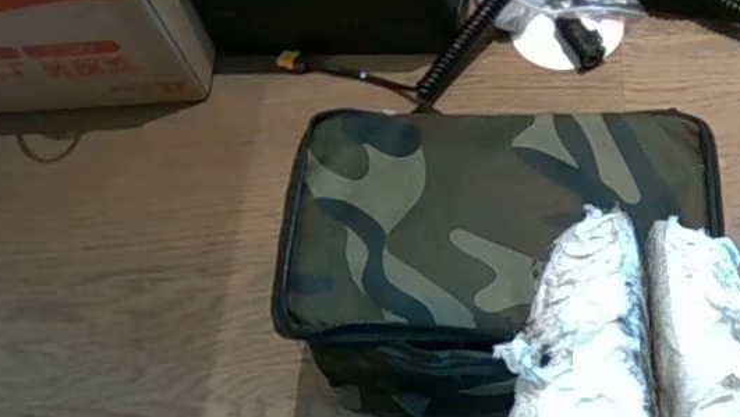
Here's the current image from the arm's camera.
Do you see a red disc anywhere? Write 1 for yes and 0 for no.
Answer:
0
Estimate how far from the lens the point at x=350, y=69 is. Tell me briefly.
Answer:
The range from the camera to the point at x=350, y=69 is 38.7 inches.
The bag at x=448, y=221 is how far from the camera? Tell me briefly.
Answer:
Looking through the camera, the bag at x=448, y=221 is about 25.3 inches away.
